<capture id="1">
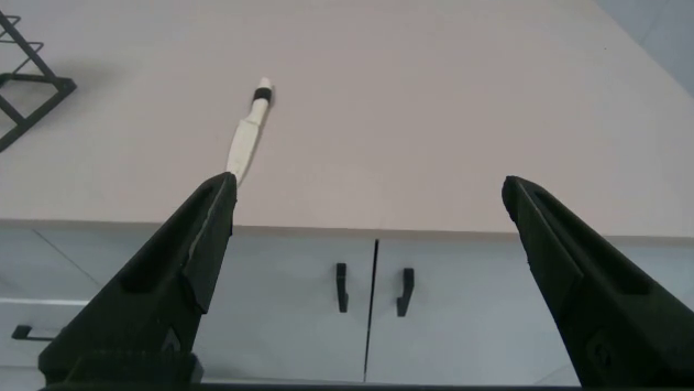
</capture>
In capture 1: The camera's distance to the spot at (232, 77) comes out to 0.542 meters.
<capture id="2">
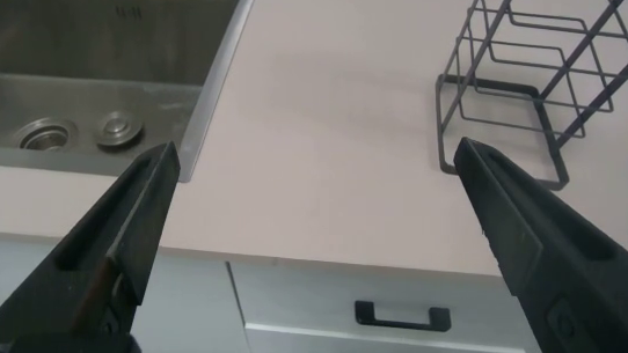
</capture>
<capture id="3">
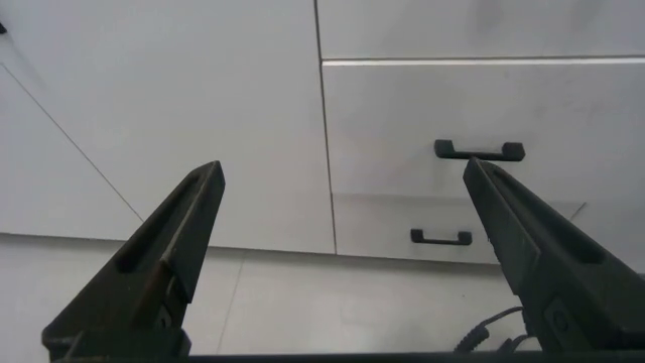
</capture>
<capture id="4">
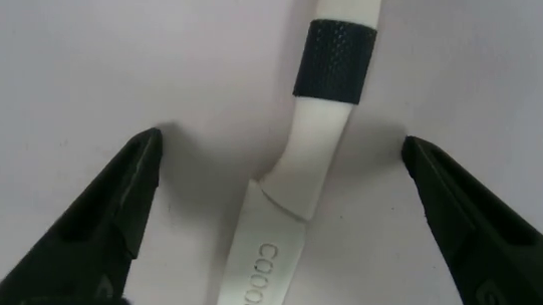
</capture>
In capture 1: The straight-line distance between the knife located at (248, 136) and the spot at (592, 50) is 0.554 meters.
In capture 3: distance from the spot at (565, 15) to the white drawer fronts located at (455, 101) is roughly 0.120 meters
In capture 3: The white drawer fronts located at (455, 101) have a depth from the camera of 0.374 meters.
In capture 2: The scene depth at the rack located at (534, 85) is 0.517 meters.
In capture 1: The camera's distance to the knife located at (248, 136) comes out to 0.449 meters.
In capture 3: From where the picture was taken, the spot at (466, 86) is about 0.358 meters away.
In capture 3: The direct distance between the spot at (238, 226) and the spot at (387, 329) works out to 0.392 meters.
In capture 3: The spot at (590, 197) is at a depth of 0.474 meters.
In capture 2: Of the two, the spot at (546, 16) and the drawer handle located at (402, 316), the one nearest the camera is the drawer handle located at (402, 316).
